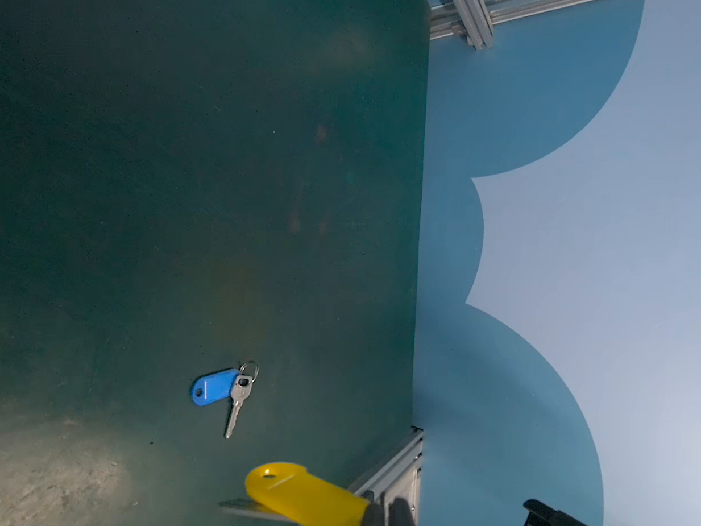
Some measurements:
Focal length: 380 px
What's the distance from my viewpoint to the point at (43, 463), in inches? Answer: 9.0 in
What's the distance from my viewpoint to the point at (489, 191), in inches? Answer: 26.6 in
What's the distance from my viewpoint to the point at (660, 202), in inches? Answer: 21.2 in
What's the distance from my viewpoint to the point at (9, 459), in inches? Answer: 8.5 in
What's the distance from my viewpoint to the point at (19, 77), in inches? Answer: 8.8 in
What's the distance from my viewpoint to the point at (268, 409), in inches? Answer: 14.8 in
